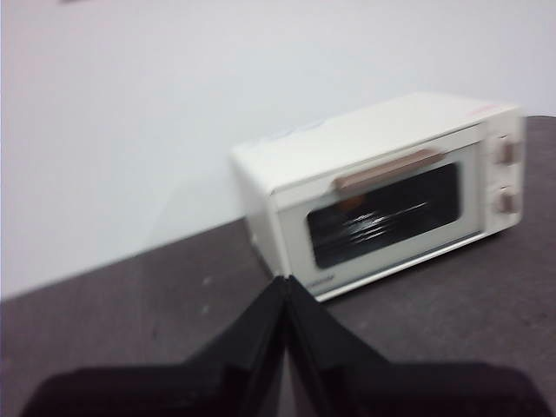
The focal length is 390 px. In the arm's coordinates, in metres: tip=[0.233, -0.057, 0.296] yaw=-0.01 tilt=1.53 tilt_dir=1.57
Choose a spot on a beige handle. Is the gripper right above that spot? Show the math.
Beige handle: pixel (426, 156)
Going straight down, the gripper lands: below the picture
Offset right in the picture ≈ 0.154 m
Offset up in the picture ≈ 0.358 m
Picture right, in the arm's axes = (cos(yaw), sin(yaw)) = (cos(-0.01), sin(-0.01)) = (1.000, -0.010)
Picture up, in the arm's axes = (-sin(yaw), cos(yaw)) = (0.010, 1.000)
Move = offset right × picture right + offset up × picture up = 0.154 × (1.000, -0.010) + 0.358 × (0.010, 1.000) = (0.158, 0.356) m
Goal = tip + move = (0.233, -0.057) + (0.158, 0.356) = (0.391, 0.299) m
Length of the move = √(0.158² + 0.356²) = 0.389 m
Lined up (within 0.02 m)? 0.389 ≥ 0.02, so no
